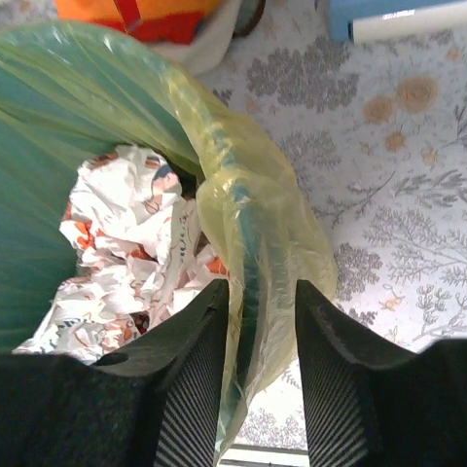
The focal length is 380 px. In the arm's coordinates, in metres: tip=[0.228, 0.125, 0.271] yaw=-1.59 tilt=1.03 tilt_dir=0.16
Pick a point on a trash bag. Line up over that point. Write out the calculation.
Trash bag: pixel (47, 96)
Where the gripper would land: (260, 285)
Gap right in the picture: about -0.143 m
Gap up in the picture: about 0.115 m
Picture right, in the arm's axes = (cos(yaw), sin(yaw)) = (cos(-1.59), sin(-1.59)) = (-0.019, -1.000)
Picture up, in the arm's axes = (-sin(yaw), cos(yaw)) = (1.000, -0.019)
Move = gap right * picture right + gap up * picture up = -0.143 * (-0.019, -1.000) + 0.115 * (1.000, -0.019) = (0.118, 0.141) m
Target = tip + move = (0.228, 0.125) + (0.118, 0.141) = (0.346, 0.266) m
Distance to move = sqrt(0.118^2 + 0.141^2) = 0.184 m
Lined up to begin with (within 0.02 m)? 0.184 >= 0.02, so no
